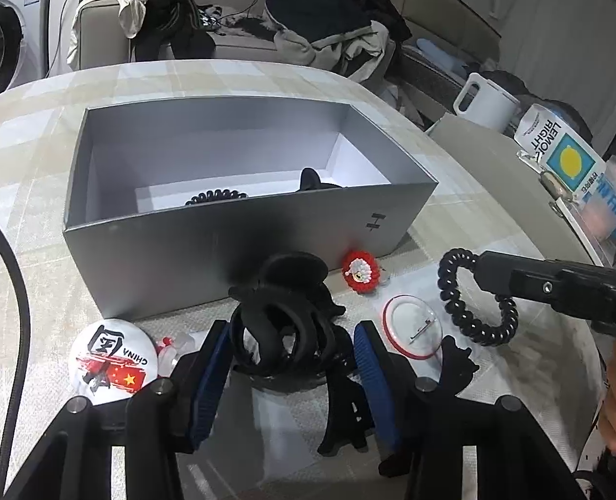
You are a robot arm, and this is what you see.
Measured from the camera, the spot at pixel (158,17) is 29.1 in away.
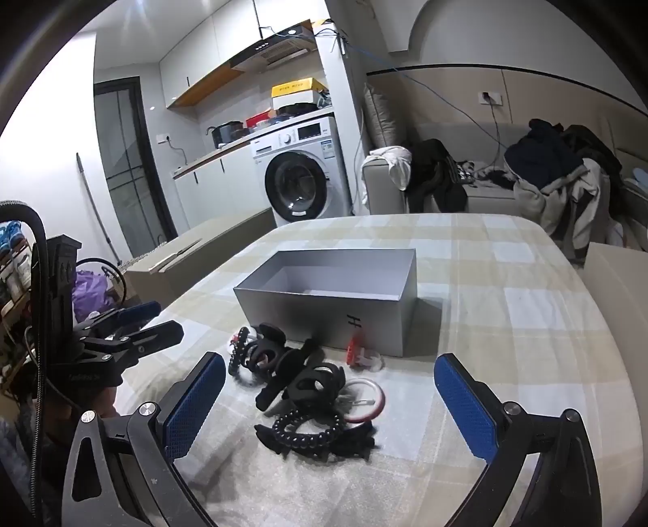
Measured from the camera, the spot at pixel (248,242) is 27.0 in away.
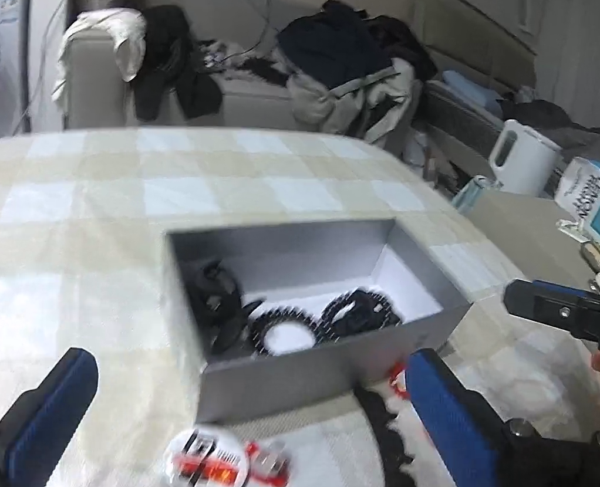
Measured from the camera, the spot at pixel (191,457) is 6.0 in away.
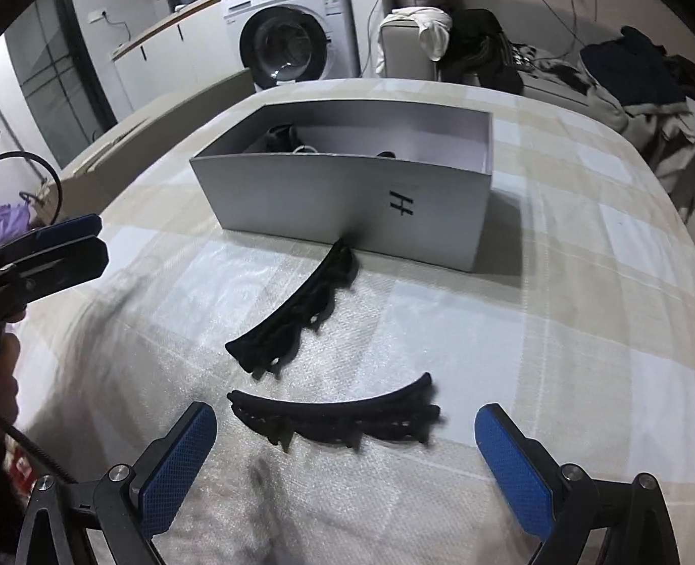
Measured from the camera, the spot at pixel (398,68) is 35.7 in away.
